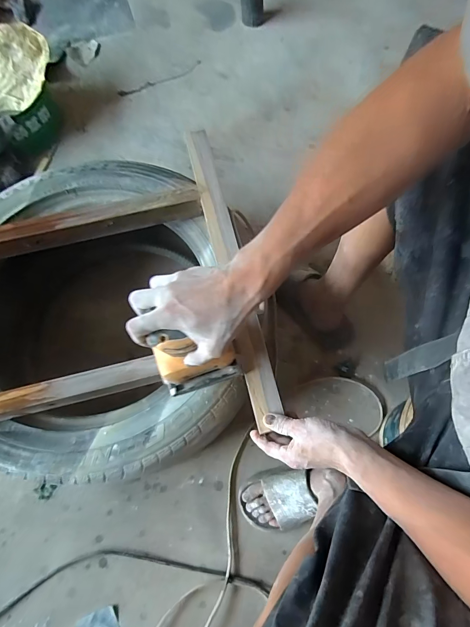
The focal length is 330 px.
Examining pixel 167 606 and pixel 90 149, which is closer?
pixel 167 606

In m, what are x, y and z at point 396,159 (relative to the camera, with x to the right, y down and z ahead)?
(0.125, -0.114, 0.267)

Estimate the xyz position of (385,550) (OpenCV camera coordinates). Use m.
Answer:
(0.137, 0.218, 0.264)

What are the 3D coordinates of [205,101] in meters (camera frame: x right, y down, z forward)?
(-0.074, -0.572, 1.040)

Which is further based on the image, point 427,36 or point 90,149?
point 90,149

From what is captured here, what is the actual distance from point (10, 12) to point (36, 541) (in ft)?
4.965

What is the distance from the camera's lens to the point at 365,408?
66.0 cm

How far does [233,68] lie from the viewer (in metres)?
1.085

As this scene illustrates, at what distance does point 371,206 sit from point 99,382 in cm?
40.6

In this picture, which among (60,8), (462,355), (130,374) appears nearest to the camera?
(462,355)

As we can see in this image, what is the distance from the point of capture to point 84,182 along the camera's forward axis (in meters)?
0.687

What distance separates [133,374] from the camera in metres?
0.479

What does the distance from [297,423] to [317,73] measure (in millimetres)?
1039

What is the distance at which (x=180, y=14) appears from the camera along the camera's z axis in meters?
1.219

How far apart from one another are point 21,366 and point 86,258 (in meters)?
0.286

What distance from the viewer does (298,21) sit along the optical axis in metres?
1.120

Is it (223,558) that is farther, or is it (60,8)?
(60,8)

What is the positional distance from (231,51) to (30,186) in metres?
0.773

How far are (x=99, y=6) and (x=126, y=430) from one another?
135.7cm

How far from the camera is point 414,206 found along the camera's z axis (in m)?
0.376

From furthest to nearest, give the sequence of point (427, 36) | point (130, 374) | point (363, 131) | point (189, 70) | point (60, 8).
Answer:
point (60, 8), point (189, 70), point (130, 374), point (427, 36), point (363, 131)

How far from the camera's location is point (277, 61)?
1.072 m

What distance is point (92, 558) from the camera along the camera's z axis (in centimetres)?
57.9
